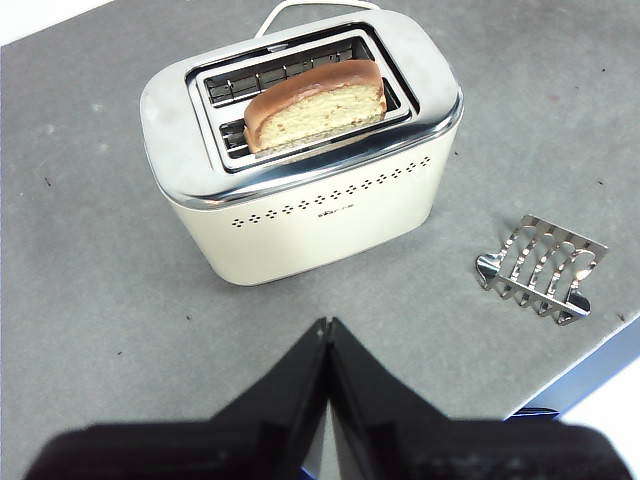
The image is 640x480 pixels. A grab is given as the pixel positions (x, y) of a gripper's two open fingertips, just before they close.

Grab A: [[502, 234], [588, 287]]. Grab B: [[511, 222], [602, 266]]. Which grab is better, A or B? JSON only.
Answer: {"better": "B", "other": "slips"}

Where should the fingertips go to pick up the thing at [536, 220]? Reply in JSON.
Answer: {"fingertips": [[547, 271], [567, 227]]}

